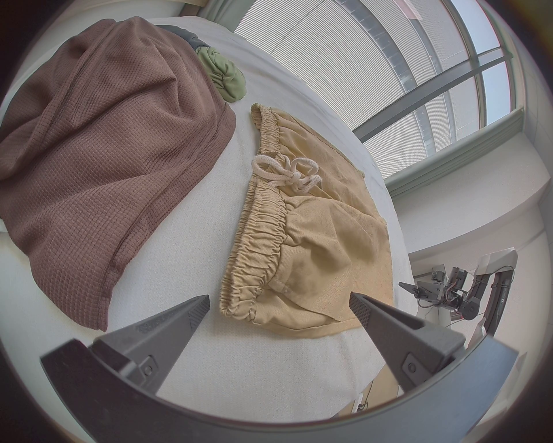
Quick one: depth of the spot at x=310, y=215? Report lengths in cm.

Roughly 14.1 cm

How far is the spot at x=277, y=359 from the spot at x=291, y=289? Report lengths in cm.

Roughly 7.6 cm

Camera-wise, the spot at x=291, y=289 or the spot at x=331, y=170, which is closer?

The spot at x=291, y=289

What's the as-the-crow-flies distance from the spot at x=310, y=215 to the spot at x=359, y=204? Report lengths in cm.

Roughly 24.9 cm

